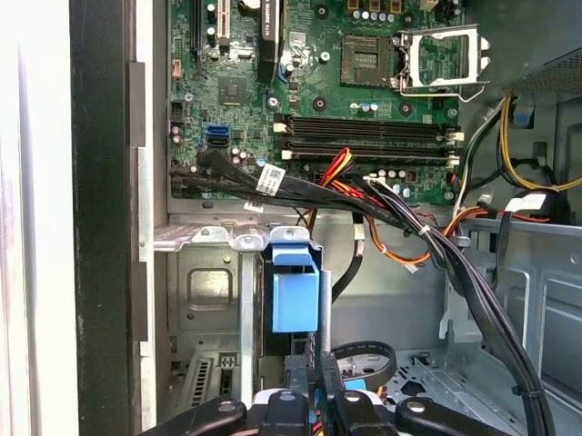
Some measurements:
The depth of the surface at (313, 168) is 296 mm.
In camera coordinates, the surface at (253, 63) has a depth of 286 mm.
From the viewpoint of this photo, the surface at (208, 260) is 306 mm away.
The difference in camera distance, the surface at (490, 191) minus the surface at (115, 73), is 203 mm.
Relative to the camera, the surface at (260, 69) is deeper than the surface at (220, 404) by 140 mm.
